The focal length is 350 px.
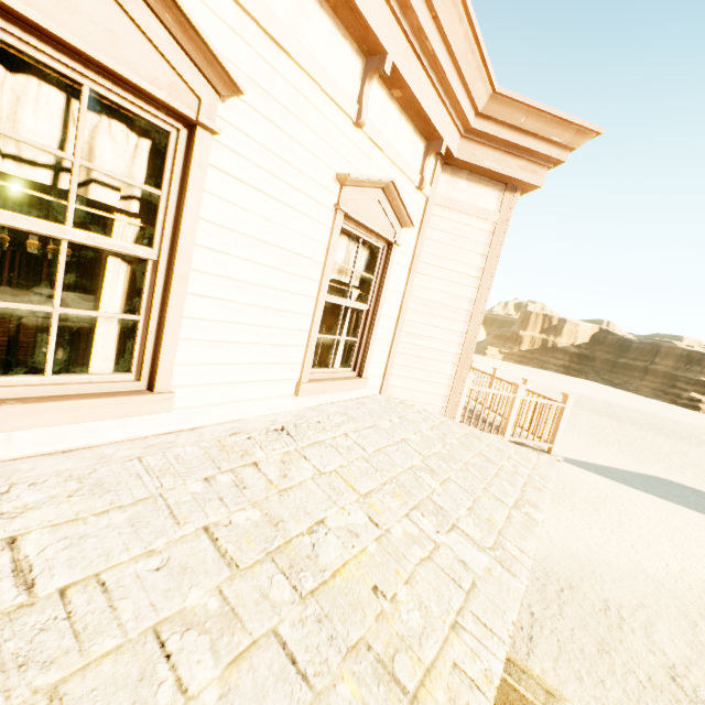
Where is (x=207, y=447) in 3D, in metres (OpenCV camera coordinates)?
(-1.03, 0.68, 2.51)

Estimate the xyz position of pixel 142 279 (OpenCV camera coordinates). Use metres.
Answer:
(-1.37, -0.48, 2.29)

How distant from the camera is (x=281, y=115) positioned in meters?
2.56

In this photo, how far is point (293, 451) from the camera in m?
2.90

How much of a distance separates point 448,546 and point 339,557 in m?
0.99

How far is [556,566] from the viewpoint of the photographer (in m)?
8.72

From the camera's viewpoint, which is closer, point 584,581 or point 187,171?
point 187,171

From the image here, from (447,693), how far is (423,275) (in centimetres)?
423

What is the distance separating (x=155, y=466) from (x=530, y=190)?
18.0 feet

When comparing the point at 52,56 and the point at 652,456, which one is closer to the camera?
the point at 52,56

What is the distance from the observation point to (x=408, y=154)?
4.01 m

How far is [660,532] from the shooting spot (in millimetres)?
12016

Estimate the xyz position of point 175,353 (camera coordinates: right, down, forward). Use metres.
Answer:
(-1.17, 0.00, 2.34)

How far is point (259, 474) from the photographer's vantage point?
2490 mm

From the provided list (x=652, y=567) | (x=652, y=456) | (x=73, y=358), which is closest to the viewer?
(x=73, y=358)

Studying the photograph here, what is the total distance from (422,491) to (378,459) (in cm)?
48

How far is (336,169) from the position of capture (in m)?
3.15

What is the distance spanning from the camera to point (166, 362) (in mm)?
2307

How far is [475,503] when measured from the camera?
3410 mm

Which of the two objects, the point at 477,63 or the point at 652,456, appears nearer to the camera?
the point at 477,63

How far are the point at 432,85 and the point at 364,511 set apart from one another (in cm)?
414

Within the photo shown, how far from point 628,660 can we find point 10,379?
9.82 m

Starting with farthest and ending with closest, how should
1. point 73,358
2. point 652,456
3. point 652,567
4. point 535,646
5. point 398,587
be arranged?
point 652,456
point 652,567
point 535,646
point 73,358
point 398,587
